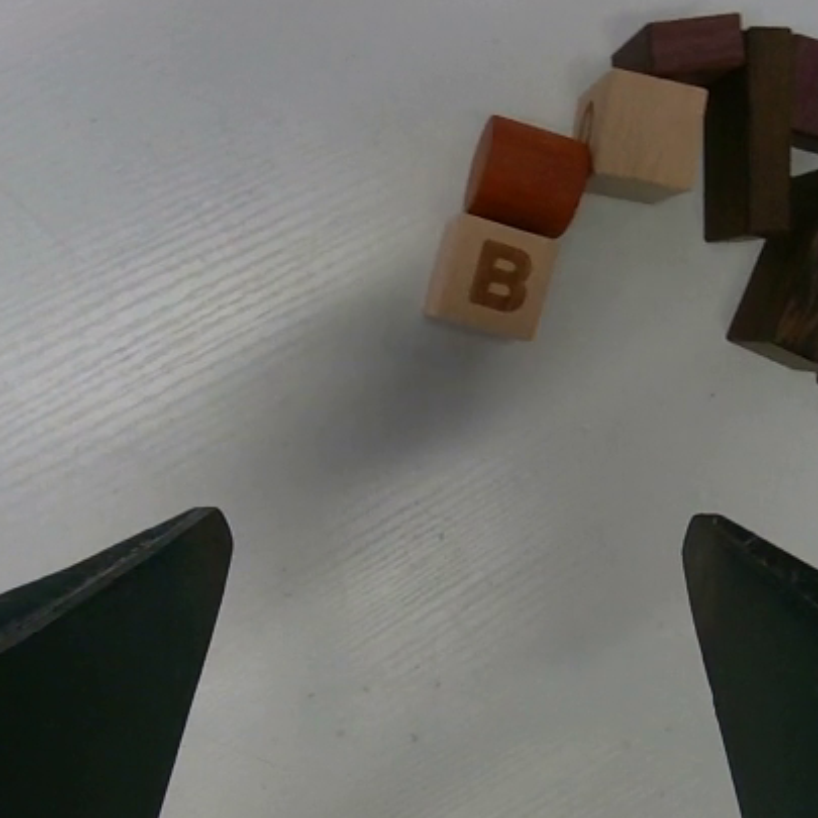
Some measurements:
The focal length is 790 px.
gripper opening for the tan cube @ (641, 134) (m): 0.037
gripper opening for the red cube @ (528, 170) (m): 0.031
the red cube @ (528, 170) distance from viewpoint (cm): 22.0
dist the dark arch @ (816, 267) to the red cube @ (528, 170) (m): 0.094
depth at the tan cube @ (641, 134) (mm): 223
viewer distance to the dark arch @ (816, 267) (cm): 24.0
